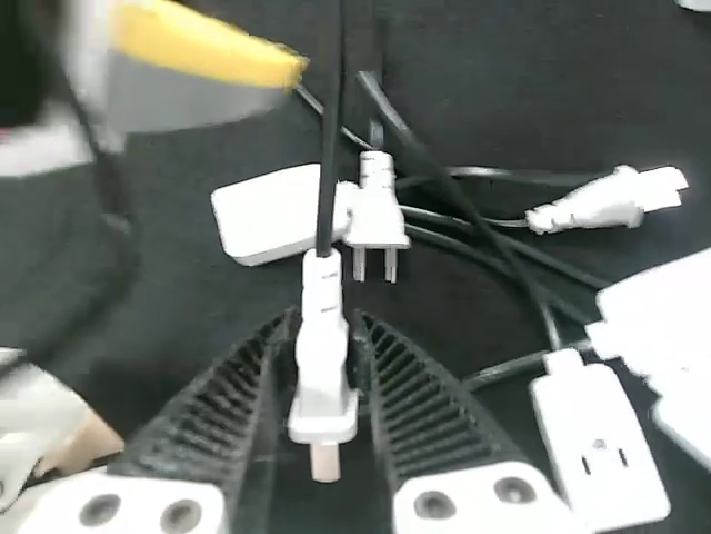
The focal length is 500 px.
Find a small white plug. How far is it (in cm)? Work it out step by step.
Pixel: (618, 199)
Edges: (596, 180), (618, 225)
Apparent size = sqrt((618 - 596)^2 + (225 - 180)^2) = 50 px
Real size: about 2.0 cm
Distance = focal length * real size / apparent size = 500 * 2.0 / 50 = 20.0 cm
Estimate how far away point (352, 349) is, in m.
0.125
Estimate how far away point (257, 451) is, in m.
0.090
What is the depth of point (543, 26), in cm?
22.6
